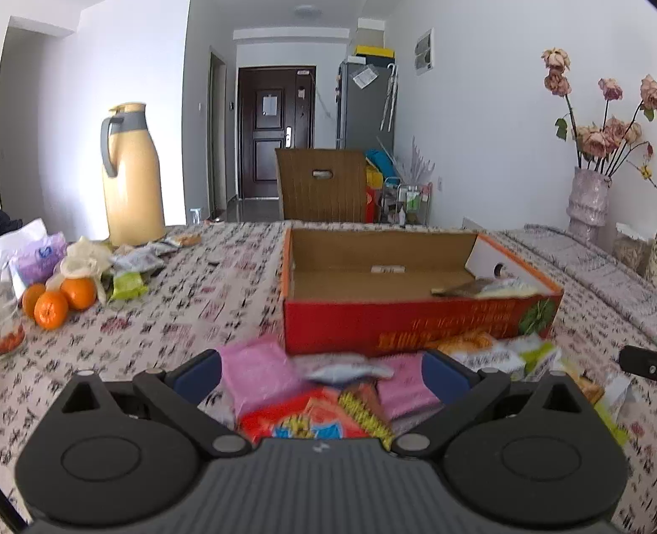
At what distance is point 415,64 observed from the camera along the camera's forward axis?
221.2 cm

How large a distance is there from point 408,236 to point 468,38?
167.3 cm

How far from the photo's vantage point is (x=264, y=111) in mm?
4309

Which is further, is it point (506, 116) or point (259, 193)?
point (259, 193)

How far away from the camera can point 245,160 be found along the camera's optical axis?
450.5cm

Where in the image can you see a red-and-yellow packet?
(312, 420)

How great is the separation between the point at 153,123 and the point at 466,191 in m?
2.576

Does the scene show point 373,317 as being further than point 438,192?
No

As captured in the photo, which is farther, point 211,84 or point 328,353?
point 211,84

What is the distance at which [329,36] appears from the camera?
11.969 ft

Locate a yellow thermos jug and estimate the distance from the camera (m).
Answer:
(133, 178), 0.541 m

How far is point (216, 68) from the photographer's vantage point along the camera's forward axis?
10.822ft

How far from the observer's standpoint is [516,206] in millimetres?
1187

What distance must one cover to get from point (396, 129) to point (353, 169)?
1.941 m

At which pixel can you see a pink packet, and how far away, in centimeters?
(257, 374), 24.9 centimeters

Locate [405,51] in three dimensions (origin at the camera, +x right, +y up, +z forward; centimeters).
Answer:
(72.9, 202.5, 238.5)

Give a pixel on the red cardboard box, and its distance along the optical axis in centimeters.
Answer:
(417,330), 29.2 centimeters

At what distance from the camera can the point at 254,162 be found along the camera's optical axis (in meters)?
4.538

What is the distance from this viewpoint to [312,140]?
453.6cm

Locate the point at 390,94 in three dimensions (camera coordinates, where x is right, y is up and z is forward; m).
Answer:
(0.634, 1.744, 2.803)

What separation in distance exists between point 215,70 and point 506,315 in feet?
14.074
